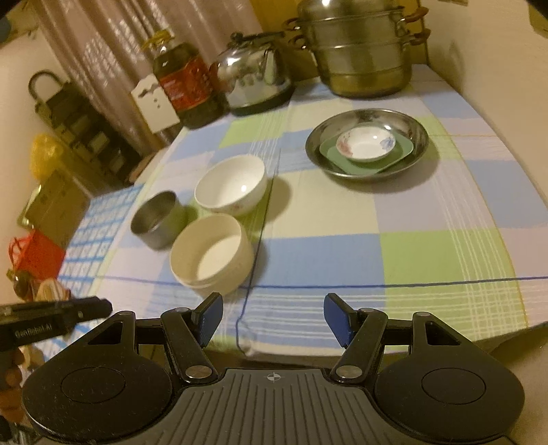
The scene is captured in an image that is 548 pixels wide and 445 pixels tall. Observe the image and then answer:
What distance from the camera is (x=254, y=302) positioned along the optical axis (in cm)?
31.8

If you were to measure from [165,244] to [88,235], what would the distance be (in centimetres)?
120.0

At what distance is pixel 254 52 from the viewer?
21.74 inches

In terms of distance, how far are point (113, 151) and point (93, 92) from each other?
0.644 m

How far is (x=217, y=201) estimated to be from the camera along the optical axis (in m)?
0.431

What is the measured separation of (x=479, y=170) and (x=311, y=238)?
30.6cm

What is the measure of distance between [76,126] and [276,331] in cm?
247.4

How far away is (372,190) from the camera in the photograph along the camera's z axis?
0.358m

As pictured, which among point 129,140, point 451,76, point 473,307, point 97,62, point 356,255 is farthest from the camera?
point 129,140

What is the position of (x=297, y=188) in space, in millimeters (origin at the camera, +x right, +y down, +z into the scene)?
(41, -79, 419)

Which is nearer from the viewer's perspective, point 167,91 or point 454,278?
point 454,278

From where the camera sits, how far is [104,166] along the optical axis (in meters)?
1.923

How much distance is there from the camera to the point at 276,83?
0.614m

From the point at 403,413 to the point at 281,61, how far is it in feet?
2.559

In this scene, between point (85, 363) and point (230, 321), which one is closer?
point (85, 363)

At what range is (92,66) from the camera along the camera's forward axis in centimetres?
138.8

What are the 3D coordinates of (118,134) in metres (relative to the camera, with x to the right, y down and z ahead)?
(-1.501, -0.998, 2.026)

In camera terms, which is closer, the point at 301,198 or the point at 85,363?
the point at 85,363

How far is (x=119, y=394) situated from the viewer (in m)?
0.042

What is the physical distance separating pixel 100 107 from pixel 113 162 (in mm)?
566

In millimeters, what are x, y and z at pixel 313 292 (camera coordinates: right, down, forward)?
(48, 66, 298)

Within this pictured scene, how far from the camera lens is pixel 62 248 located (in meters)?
1.258

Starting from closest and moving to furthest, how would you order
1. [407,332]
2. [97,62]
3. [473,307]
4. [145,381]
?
[145,381], [407,332], [473,307], [97,62]
